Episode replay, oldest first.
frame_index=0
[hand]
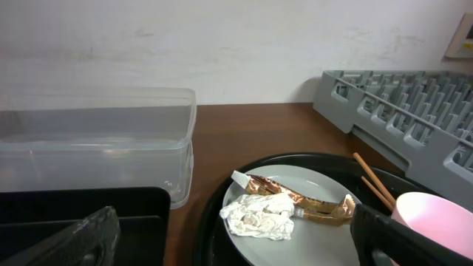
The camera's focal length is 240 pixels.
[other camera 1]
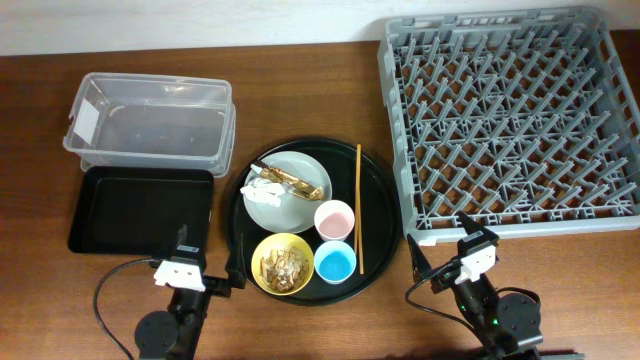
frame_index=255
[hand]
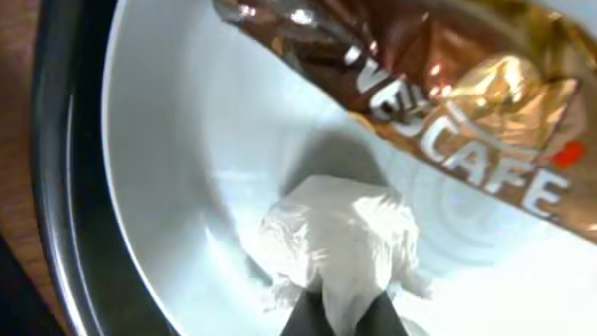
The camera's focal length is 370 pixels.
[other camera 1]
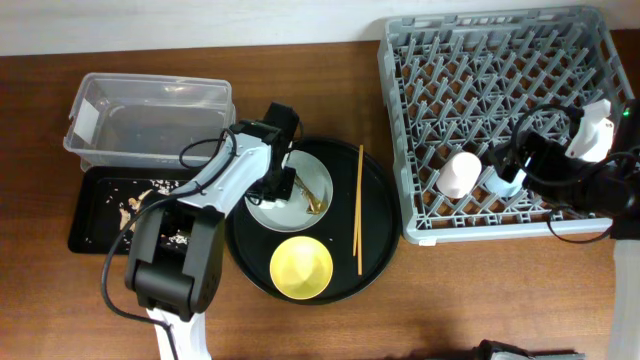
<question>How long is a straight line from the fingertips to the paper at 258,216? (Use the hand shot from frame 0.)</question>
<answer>About 19.4 cm.</answer>
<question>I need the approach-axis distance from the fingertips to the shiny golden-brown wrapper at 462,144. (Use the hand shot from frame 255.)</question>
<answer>1.4 cm.</answer>
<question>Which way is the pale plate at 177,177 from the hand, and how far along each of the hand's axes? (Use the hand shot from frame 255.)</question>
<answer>Travel 4.9 cm left, 1.9 cm up and 2.3 cm forward.</answer>
